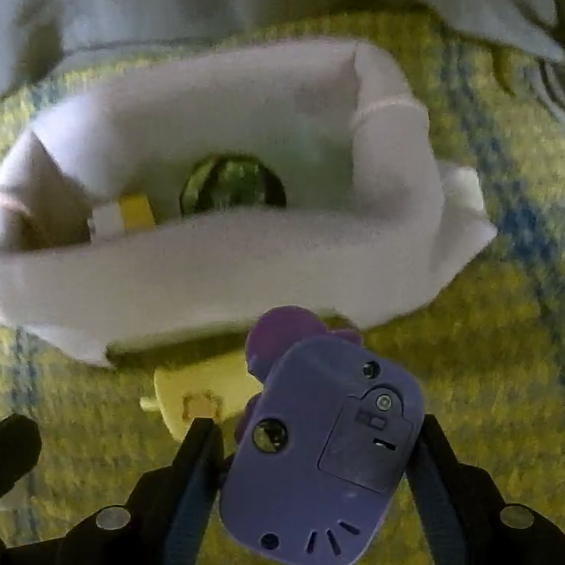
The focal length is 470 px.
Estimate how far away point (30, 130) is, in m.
0.232
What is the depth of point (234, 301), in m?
0.202
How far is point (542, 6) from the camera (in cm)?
23.6
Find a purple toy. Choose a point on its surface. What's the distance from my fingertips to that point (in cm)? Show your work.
Where the fingertips would meet: pixel (318, 434), depth ≈ 12.9 cm
Purple toy: pixel (329, 432), depth ≈ 10.5 cm
Ahead = object depth - fingertip depth = 10.5 - 12.9 = -2.4 cm
Right of the fingertips ≈ 0.2 cm
Down from the fingertips ≈ -0.7 cm
Distance = √(ahead² + right² + down²) = √((-2.4)² + 0.2² + (-0.7)²) = 2.5 cm
